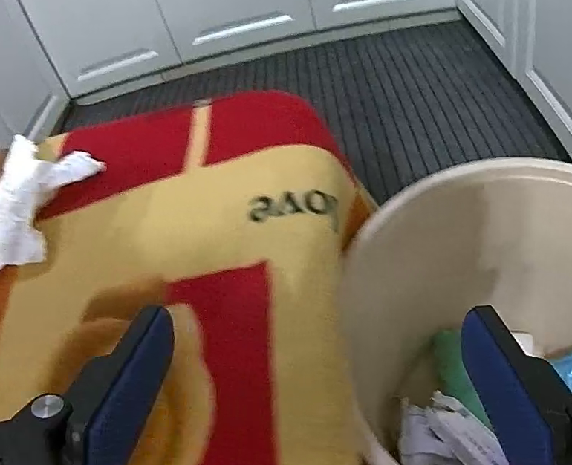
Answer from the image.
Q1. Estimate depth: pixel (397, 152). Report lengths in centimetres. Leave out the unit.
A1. 99.8

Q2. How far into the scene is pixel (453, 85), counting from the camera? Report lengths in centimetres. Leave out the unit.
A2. 109.9

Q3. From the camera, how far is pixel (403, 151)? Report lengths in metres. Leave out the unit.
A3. 0.997

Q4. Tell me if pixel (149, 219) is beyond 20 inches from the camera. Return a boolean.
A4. False

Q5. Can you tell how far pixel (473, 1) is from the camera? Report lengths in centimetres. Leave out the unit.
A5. 110.7

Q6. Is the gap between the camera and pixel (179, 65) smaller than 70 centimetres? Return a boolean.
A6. False

